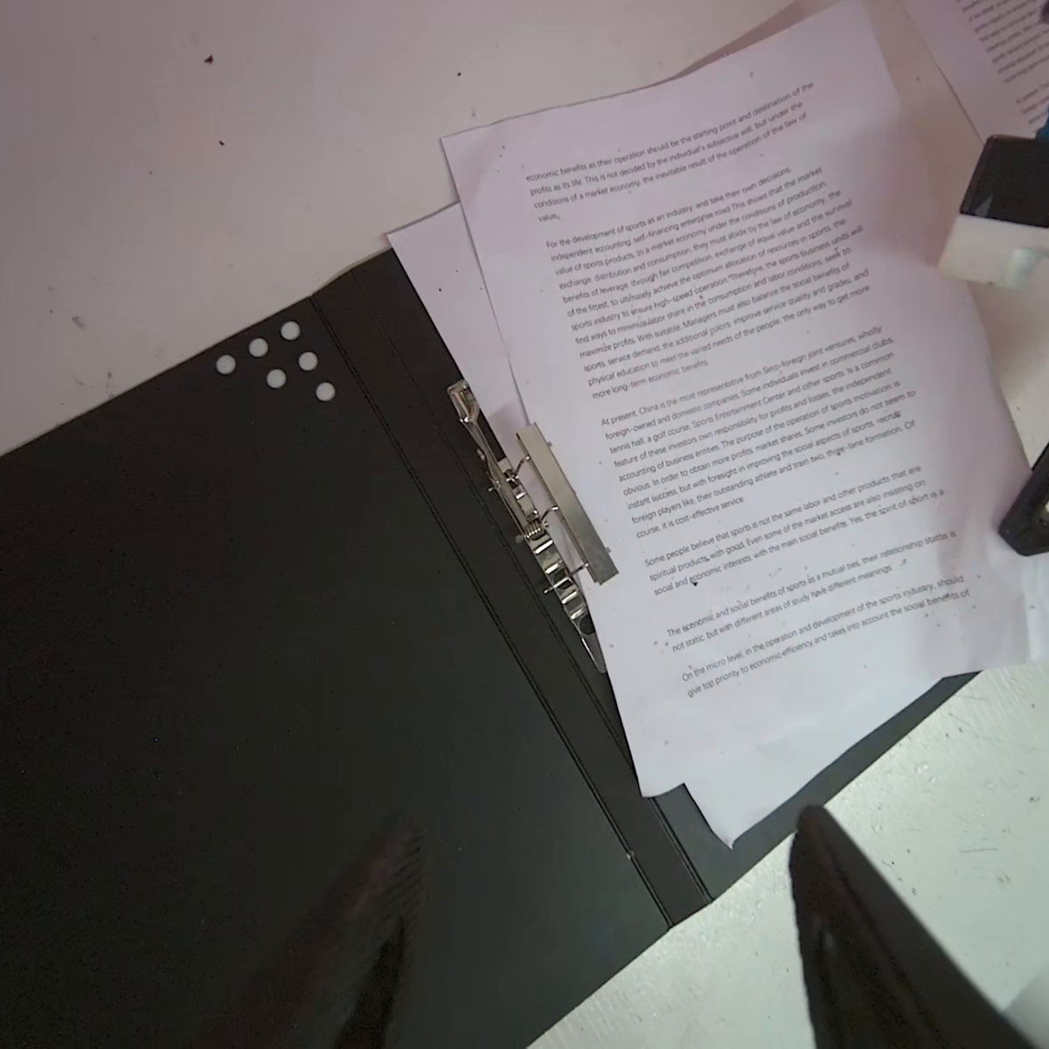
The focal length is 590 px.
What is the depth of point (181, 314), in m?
0.256
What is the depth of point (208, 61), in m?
0.270
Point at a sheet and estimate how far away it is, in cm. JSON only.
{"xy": [743, 340], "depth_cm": 28.9}
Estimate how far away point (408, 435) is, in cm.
26.3
